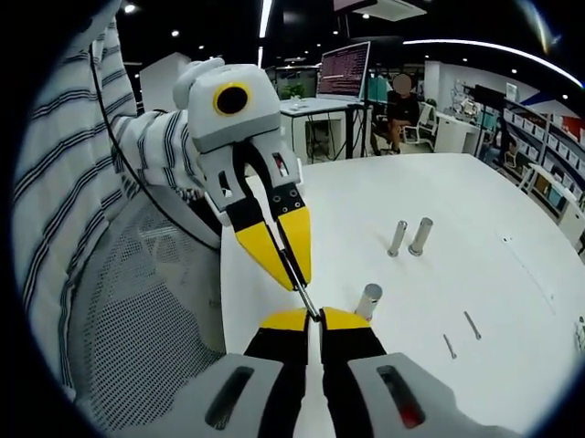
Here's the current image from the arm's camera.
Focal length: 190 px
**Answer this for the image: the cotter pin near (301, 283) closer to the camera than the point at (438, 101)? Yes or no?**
Yes.

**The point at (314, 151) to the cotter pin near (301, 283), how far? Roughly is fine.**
Best guess: 2.4 m.

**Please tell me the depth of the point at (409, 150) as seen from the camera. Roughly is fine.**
I'd say 2.8 m.

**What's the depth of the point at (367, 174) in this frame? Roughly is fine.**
The depth is 0.5 m.

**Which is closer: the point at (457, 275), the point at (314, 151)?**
The point at (457, 275) is closer to the camera.

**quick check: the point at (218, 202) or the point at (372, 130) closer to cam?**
Closer: the point at (218, 202)

